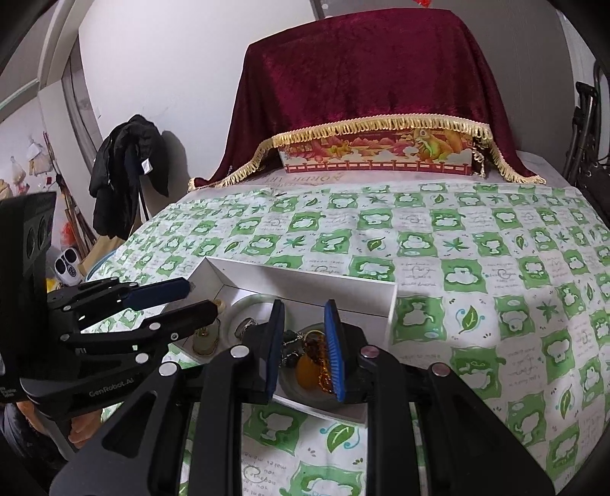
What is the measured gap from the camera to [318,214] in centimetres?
31.7

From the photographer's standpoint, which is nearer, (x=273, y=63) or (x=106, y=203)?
(x=273, y=63)

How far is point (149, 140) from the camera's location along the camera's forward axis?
0.736 metres

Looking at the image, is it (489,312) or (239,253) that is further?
(239,253)

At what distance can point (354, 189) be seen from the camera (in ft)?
1.181

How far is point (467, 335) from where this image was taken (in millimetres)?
140

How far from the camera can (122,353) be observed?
3.40 inches

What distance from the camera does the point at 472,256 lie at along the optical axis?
0.637 ft

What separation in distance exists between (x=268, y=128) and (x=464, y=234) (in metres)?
0.425

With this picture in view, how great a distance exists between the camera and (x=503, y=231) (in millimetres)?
206

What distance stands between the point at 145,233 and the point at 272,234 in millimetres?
337

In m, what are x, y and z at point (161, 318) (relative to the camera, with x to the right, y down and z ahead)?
(-0.086, 0.042, 0.120)

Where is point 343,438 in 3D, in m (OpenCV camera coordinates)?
(0.026, 0.123, 0.114)

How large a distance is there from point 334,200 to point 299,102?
21.4 centimetres

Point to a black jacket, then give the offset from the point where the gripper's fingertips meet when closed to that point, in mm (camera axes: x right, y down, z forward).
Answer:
[126, 168], offset (-746, -378, 606)

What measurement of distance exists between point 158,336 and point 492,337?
0.230 m

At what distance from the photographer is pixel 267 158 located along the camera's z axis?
53.0cm

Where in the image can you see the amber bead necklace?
[320, 351]

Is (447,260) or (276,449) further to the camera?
(447,260)
